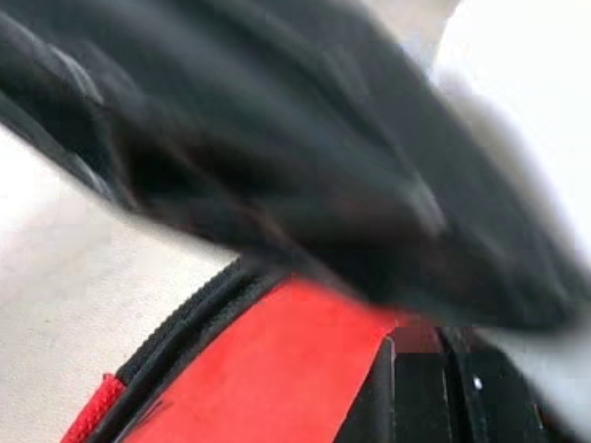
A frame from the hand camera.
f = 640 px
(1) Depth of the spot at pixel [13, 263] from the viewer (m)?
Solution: 0.174 metres
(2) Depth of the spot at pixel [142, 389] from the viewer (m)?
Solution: 0.113 metres
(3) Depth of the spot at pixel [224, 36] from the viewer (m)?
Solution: 0.063 metres
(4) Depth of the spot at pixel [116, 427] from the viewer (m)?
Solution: 0.111 metres
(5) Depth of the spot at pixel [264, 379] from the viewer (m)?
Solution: 0.105 metres
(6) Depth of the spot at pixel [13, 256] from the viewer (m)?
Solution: 0.176 metres
